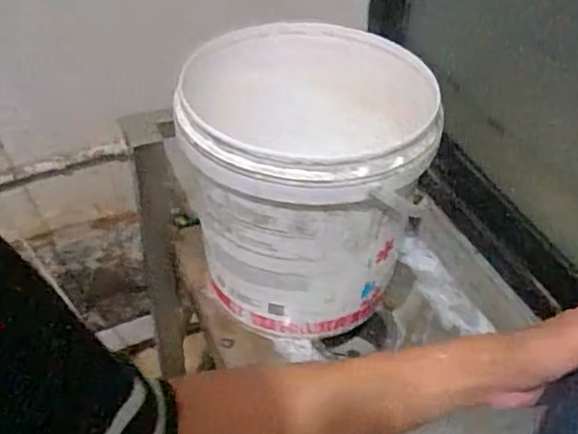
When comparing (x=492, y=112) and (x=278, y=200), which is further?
(x=492, y=112)

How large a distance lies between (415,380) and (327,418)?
6.2 cm

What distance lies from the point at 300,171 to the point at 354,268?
0.583ft

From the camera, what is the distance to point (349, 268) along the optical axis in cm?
77.2

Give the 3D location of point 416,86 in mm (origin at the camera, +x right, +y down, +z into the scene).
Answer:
(170, -173, 857)

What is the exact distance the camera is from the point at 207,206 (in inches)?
30.35

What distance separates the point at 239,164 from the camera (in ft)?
2.18

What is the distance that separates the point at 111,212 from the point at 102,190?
0.05 meters

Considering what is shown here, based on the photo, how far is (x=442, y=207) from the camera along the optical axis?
42.53 inches

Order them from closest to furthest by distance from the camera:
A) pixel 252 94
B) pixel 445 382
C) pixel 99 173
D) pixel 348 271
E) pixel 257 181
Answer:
1. pixel 445 382
2. pixel 257 181
3. pixel 348 271
4. pixel 252 94
5. pixel 99 173

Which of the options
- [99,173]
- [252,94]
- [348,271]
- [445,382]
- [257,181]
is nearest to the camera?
[445,382]

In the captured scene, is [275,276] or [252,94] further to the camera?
[252,94]

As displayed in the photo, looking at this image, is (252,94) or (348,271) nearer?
(348,271)

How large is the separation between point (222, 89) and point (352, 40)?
0.730ft

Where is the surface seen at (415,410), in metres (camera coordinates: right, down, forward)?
(0.085, 0.130, 0.427)

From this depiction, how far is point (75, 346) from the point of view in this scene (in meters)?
0.34

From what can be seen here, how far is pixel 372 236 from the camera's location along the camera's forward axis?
745mm

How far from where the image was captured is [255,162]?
2.143 ft

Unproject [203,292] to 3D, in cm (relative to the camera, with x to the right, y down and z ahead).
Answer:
(-12.2, 10.9, 93.7)

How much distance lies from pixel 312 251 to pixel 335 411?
333 millimetres

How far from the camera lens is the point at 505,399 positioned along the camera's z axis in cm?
42.9

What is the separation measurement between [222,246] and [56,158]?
62.1 cm

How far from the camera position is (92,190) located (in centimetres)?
143.7
